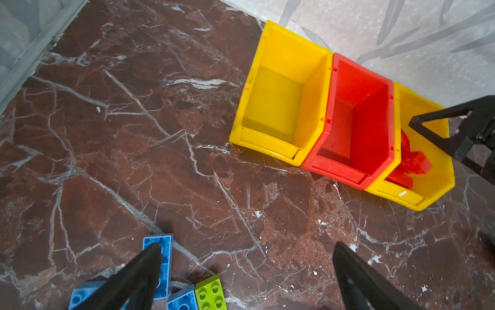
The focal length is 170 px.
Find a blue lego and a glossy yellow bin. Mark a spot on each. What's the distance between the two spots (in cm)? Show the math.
Blue lego: at (179, 298), depth ≈ 20.8 cm
Glossy yellow bin: at (279, 122), depth ≈ 31.9 cm
Offset in the image plane ≈ 25.8 cm
Depth offset = 31.9 - 20.8 = 11.1 cm
Straight-line distance = √(offset in the image plane² + depth offset²) = √(25.8² + 11.1²) = 28.1 cm
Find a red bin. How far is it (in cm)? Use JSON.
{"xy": [351, 154], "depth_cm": 33.2}
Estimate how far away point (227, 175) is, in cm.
27.7
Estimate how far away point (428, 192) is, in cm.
30.0
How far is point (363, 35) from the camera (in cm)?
37.3
